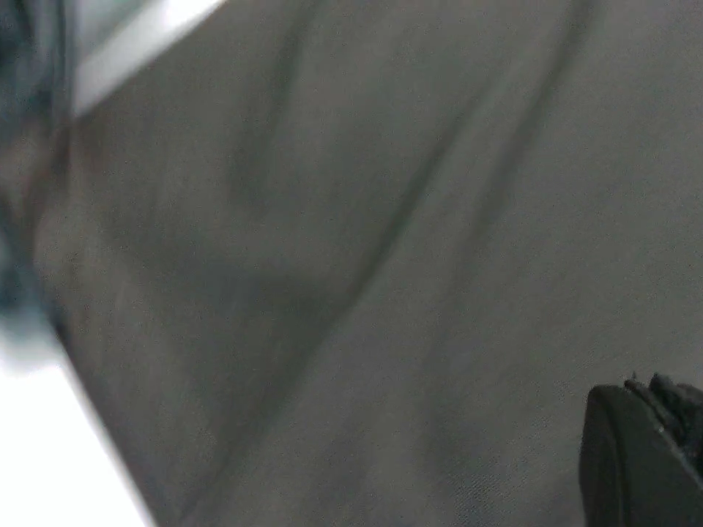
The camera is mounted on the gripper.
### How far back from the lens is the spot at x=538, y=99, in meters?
0.230 m.

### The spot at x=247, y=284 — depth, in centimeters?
24.3 cm.

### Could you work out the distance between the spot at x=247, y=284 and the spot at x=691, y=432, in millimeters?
173 mm.

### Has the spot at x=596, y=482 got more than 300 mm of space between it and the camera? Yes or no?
No.

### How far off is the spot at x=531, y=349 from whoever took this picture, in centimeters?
22.4 cm.

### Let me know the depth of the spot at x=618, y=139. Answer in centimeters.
22.5 cm.

